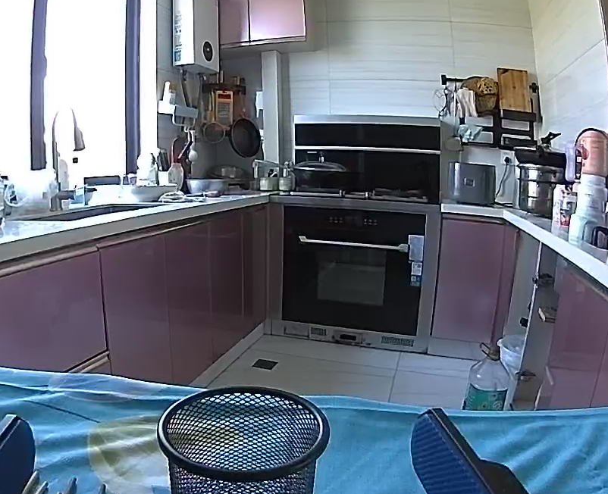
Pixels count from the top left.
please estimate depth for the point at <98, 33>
2.07 m
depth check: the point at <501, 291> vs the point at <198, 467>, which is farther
the point at <501, 291>
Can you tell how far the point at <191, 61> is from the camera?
2.47 m
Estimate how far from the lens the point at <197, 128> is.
2.67 m
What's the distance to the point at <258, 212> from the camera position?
2.45 m
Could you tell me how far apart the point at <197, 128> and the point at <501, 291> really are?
1.93 m
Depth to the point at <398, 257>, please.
2.36 m
